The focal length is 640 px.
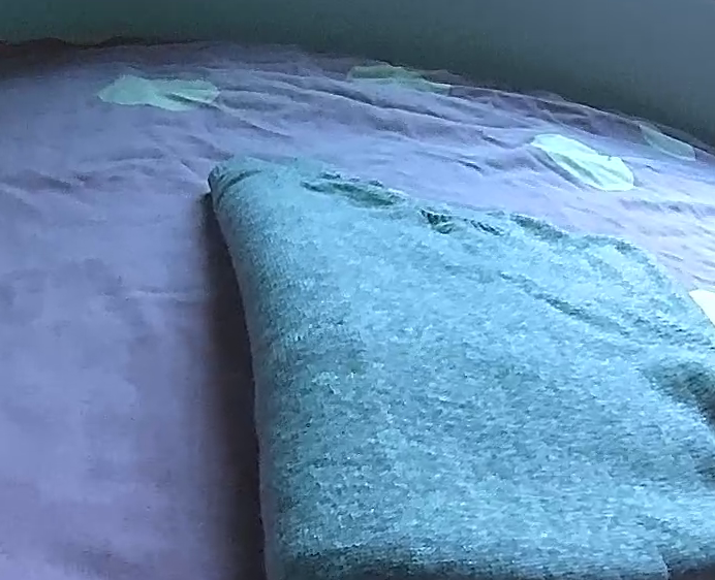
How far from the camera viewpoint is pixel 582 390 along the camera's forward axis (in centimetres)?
23.1

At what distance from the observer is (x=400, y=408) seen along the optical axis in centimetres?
18.9

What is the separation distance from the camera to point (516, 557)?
0.153 m

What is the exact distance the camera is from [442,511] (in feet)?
0.512

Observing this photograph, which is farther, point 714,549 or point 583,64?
point 583,64

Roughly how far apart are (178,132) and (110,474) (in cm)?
33.3

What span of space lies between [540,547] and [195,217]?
26.4 cm

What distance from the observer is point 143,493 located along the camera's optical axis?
188mm

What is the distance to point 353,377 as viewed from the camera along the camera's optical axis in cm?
19.3

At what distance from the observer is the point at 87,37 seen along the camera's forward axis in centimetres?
70.6

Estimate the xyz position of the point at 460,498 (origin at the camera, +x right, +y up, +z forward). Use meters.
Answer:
(0.029, -0.054, 0.163)

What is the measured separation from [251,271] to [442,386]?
98mm

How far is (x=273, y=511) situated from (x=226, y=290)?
0.157m

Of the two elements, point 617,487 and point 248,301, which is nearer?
point 617,487

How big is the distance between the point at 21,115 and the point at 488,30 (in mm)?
596

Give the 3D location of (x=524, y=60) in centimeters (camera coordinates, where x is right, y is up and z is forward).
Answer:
(24.1, 32.1, 82.3)

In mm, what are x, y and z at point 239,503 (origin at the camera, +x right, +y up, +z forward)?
(-37, -69, 194)

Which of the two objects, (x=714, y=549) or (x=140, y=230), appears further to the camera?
(x=140, y=230)

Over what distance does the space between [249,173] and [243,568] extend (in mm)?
233

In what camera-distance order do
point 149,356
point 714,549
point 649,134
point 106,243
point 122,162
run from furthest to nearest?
point 649,134
point 122,162
point 106,243
point 149,356
point 714,549

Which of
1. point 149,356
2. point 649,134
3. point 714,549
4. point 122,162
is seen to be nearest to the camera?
point 714,549

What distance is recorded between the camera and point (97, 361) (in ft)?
0.763

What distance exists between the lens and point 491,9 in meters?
0.784
